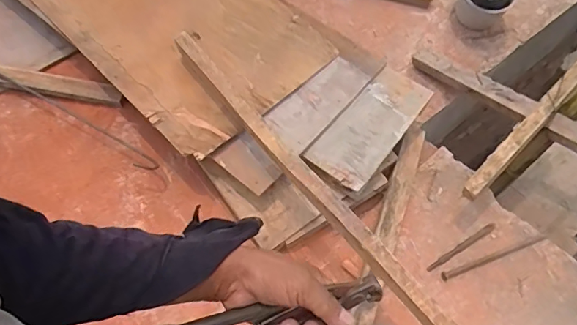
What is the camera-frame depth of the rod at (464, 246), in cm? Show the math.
Opposite edges: (426, 270), (495, 224)
True size across the view ≈ 25.1 cm
Size in pixels = √((495 − 426)² + (270 − 224)²) = 83 px
Focal length ≈ 490 px
Depth = focal length × true size / size in pixels = 490 × 25.1 / 83 = 148.2 cm
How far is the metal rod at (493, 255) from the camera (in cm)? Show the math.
Opposite edges: (441, 277), (546, 237)
True size across the view ≈ 33.6 cm
Size in pixels = √((546 − 441)² + (277 − 237)²) = 112 px
Depth = focal length × true size / size in pixels = 490 × 33.6 / 112 = 147.0 cm
